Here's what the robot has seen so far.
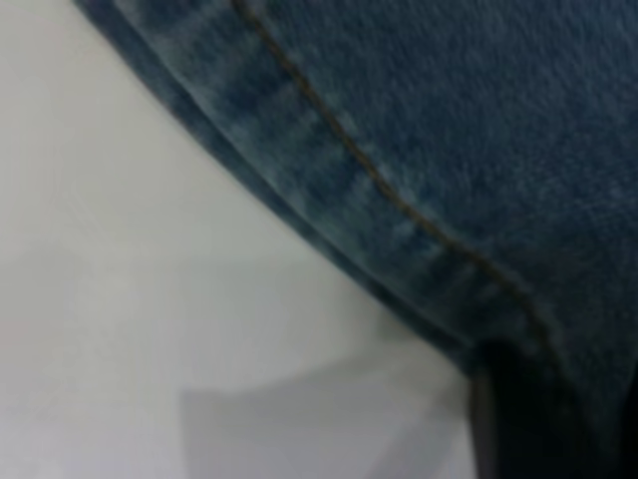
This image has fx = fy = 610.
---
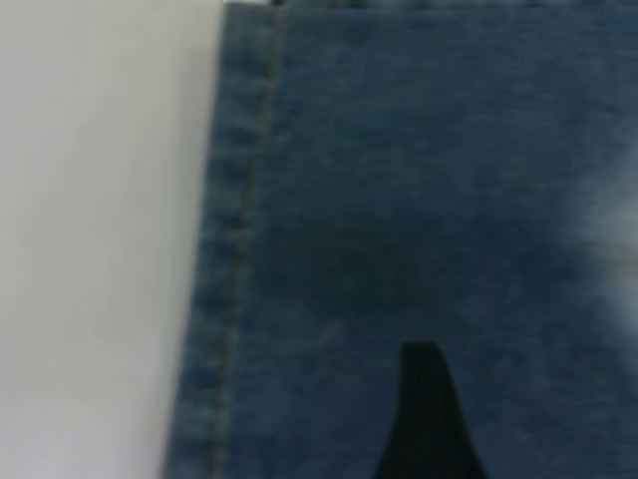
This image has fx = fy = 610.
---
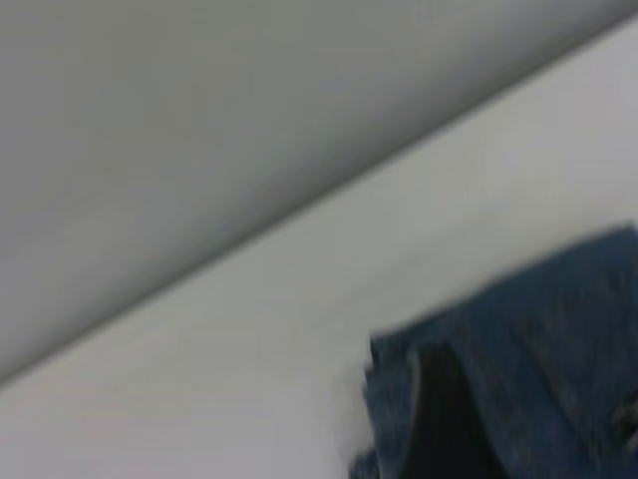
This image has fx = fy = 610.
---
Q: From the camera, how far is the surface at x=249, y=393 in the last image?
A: Roughly 500 millimetres.
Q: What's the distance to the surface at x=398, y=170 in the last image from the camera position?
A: 574 millimetres.
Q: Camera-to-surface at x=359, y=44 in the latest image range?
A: 459 millimetres or so.
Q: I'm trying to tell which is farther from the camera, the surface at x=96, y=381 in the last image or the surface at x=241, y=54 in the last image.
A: The surface at x=96, y=381 in the last image is more distant.
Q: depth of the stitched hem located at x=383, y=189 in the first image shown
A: That's 125 millimetres.
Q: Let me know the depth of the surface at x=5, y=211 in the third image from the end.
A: 126 millimetres, roughly.
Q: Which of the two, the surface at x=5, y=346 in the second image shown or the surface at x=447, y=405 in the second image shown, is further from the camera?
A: The surface at x=5, y=346 in the second image shown lies farther out.
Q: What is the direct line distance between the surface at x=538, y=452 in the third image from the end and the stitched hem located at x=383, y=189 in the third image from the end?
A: 59 millimetres
